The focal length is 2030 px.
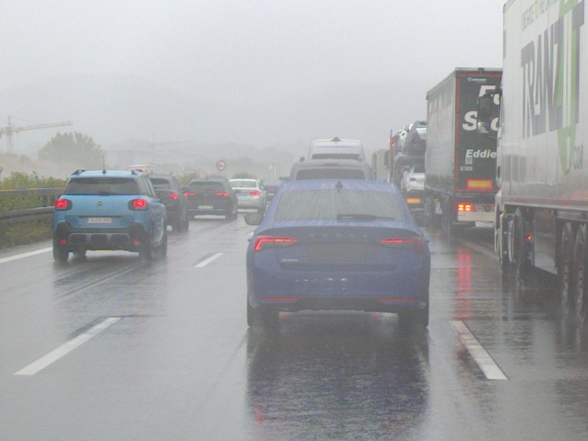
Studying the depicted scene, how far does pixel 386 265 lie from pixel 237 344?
152cm

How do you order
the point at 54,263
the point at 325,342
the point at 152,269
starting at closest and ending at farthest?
the point at 325,342 → the point at 152,269 → the point at 54,263

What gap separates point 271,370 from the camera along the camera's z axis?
18517mm

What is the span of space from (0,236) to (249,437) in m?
22.6

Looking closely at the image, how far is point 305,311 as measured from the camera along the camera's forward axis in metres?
18.7

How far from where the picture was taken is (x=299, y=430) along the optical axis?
1847 cm

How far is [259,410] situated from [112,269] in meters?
16.4

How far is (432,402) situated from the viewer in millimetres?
18475

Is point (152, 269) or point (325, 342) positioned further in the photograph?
point (152, 269)

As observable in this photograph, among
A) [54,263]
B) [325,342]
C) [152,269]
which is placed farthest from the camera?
[54,263]

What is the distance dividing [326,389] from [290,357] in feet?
1.44

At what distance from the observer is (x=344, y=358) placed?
60.6ft

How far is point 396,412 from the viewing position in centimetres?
1841

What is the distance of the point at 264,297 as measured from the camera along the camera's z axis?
61.1 feet

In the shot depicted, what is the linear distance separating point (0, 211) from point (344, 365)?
80.6 feet

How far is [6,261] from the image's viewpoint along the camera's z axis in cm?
3444

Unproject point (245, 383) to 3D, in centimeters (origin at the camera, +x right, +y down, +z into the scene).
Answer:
(-44, 147, 1843)

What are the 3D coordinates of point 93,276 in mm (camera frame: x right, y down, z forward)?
(-4172, 1153, 42398)

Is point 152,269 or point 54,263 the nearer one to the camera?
point 152,269

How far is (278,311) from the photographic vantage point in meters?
18.5

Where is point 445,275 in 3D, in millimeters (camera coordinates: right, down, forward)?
(1397, 505, 18682)

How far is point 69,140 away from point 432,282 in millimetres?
24508
